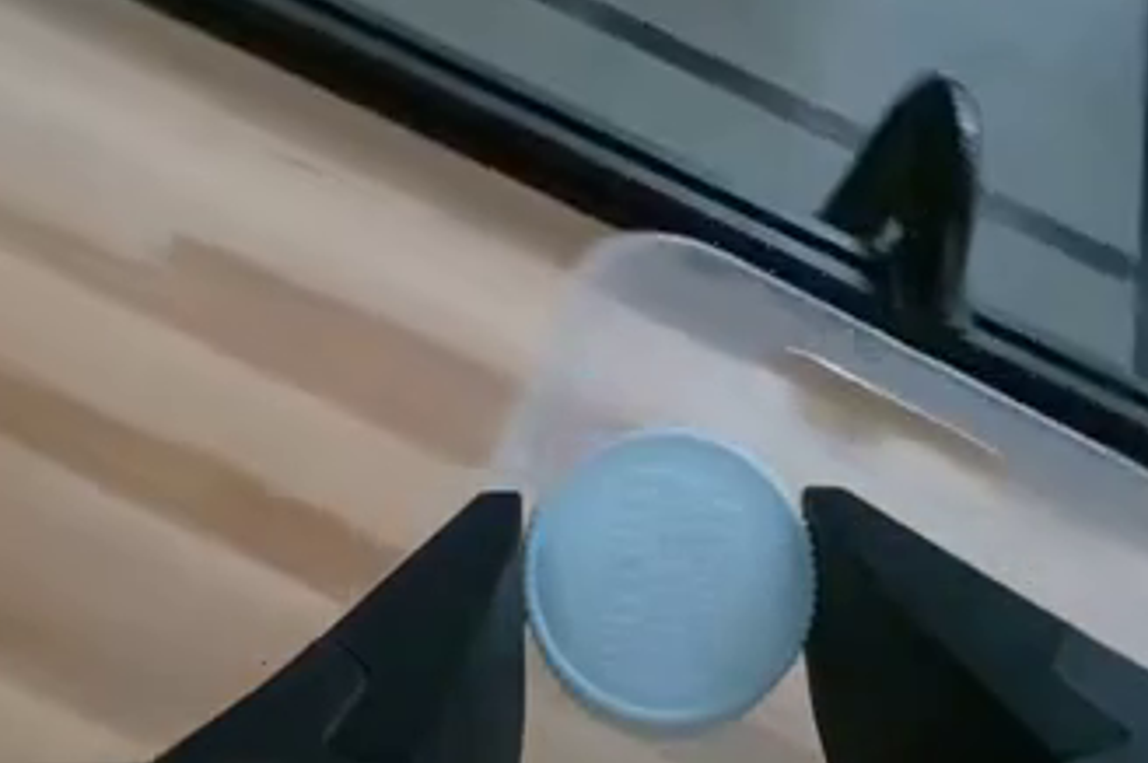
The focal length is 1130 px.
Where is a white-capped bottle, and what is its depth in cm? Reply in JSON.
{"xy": [659, 572], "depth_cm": 9.8}
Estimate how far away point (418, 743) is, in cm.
6.1
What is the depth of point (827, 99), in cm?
188.6
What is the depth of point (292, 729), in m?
0.06
